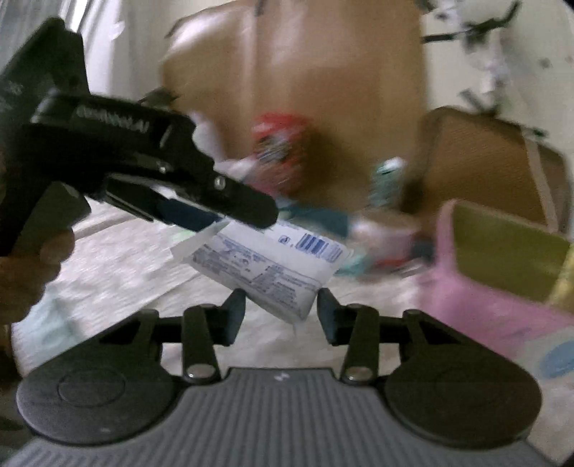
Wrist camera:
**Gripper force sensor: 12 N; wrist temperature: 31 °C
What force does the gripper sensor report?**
The gripper force sensor reports 12 N.

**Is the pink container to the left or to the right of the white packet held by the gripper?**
Right.

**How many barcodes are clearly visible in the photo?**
There is one clearly visible barcode.

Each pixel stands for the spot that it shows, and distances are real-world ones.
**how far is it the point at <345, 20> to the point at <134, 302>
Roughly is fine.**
65 cm.

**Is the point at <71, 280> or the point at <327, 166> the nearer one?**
The point at <71, 280>.

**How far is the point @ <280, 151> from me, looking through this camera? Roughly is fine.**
51 cm.

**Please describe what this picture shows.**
A black gripper holds a small white packet with printed text and a barcode above a cluttered light-coloured surface, with a pink open container to the right and blurred items in the background.

